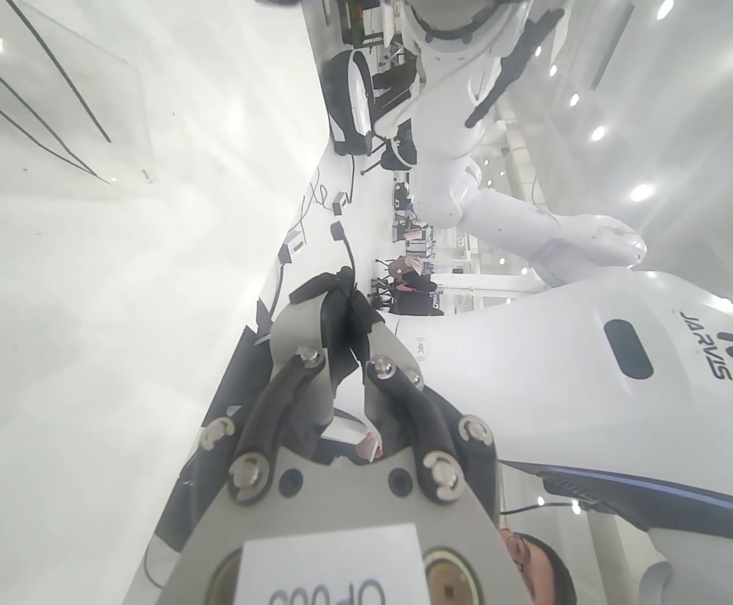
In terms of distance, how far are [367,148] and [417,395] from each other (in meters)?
2.60

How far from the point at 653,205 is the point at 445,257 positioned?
2.63 meters

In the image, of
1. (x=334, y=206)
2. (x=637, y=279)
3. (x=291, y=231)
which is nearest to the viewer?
(x=637, y=279)

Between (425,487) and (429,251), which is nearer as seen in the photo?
(425,487)

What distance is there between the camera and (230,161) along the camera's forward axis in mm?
342

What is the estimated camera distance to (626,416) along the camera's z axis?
0.840ft

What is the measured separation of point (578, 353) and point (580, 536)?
15.654ft

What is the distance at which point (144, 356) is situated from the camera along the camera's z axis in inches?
9.77

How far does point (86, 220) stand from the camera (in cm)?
20.0

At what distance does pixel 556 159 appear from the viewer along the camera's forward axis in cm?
466.3

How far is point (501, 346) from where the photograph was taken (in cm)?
35.1

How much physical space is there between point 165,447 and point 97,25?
1.257 feet

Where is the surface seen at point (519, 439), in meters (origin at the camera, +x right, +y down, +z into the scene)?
(0.197, 0.163, 0.301)

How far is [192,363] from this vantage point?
0.995 ft

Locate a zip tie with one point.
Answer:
[350, 256]

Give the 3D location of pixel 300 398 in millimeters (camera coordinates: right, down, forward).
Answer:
(-17, 32, 82)

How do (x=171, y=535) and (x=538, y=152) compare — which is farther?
(x=538, y=152)

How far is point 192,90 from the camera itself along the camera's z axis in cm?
28.5

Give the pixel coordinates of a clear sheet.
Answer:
[132,114]
